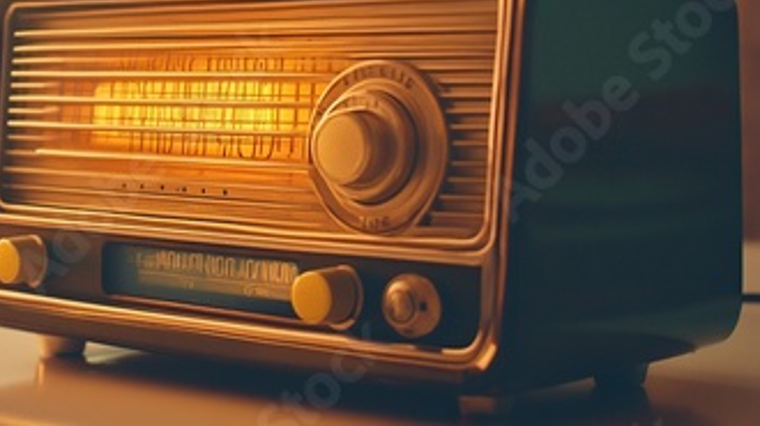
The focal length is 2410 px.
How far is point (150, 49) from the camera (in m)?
1.106
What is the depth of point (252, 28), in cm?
106.7
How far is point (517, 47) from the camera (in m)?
0.953
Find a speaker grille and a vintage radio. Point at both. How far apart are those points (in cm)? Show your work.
Speaker grille: pixel (233, 93), depth ≈ 107.3 cm
Vintage radio: pixel (355, 157), depth ≈ 99.8 cm
Gap across the image ≈ 5.6 cm
Depth gap = 107.3 - 99.8 = 7.5 cm
Straight-line distance = sqrt(gap across the image^2 + depth gap^2) = sqrt(5.6^2 + 7.5^2) = 9.4 cm
